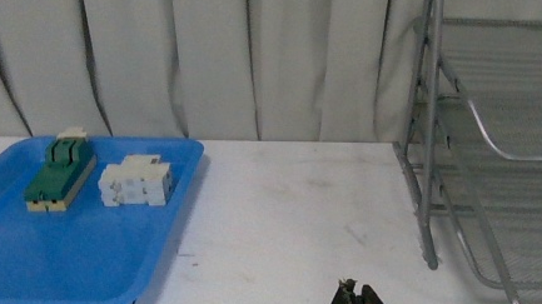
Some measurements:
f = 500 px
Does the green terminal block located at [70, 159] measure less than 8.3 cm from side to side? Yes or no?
Yes.
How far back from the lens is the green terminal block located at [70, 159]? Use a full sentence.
From the viewpoint of this photo, the green terminal block located at [70, 159] is 60.8 cm away.
